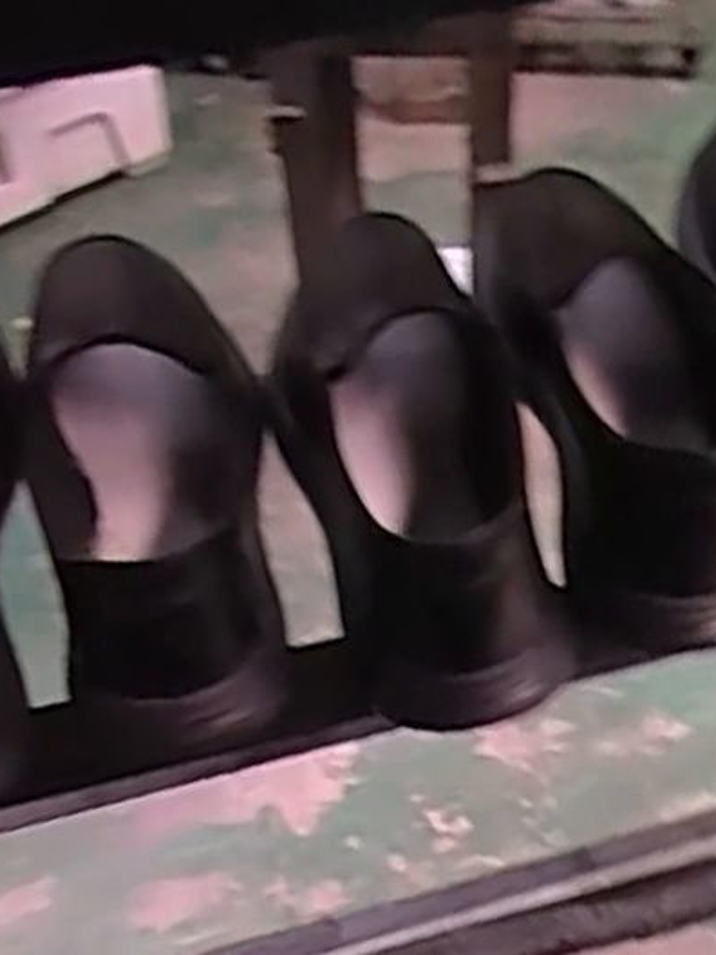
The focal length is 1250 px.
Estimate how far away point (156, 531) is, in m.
0.493
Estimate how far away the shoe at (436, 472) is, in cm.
53.2
